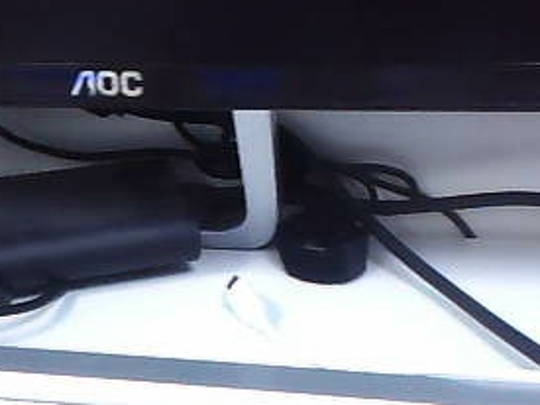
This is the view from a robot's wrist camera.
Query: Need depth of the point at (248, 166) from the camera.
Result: 34.9 cm.
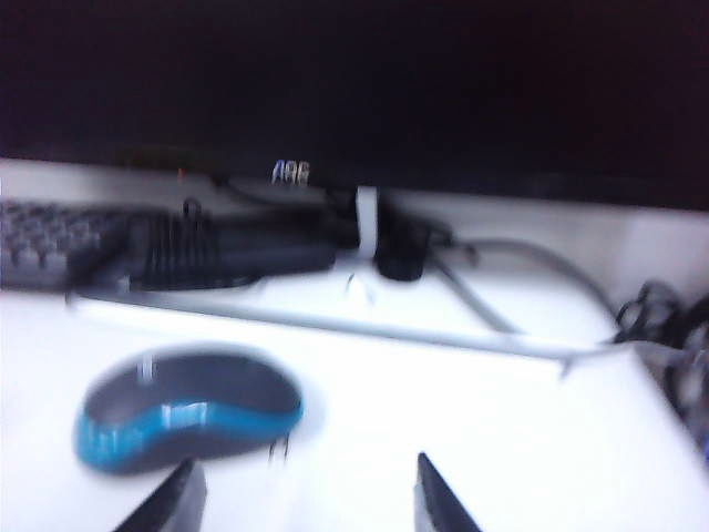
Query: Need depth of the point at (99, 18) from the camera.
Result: 29.3 cm.
